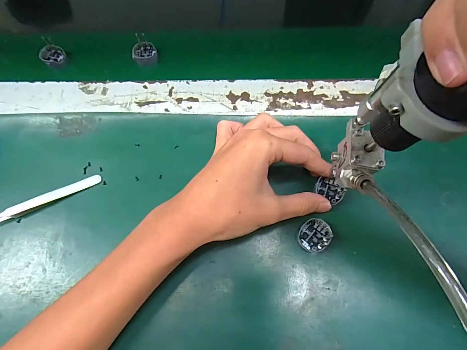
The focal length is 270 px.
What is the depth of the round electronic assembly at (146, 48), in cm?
32.2
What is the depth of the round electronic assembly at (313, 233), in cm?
22.8
